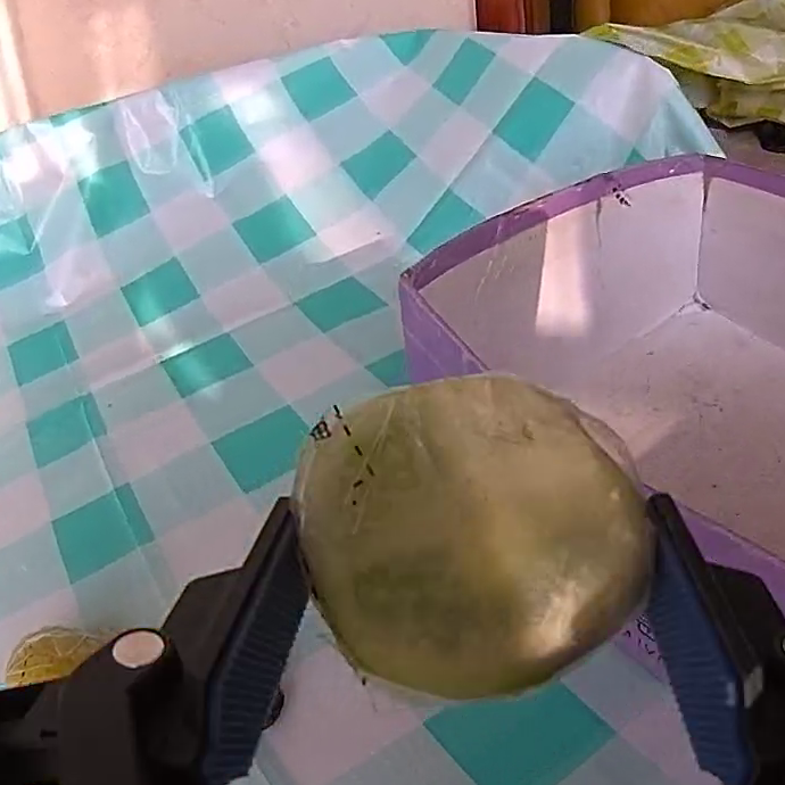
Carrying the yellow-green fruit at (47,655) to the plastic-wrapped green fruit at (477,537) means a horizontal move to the right in the frame.
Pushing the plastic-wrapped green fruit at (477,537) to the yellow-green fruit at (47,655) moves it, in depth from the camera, farther
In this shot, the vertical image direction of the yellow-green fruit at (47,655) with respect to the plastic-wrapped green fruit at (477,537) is down.
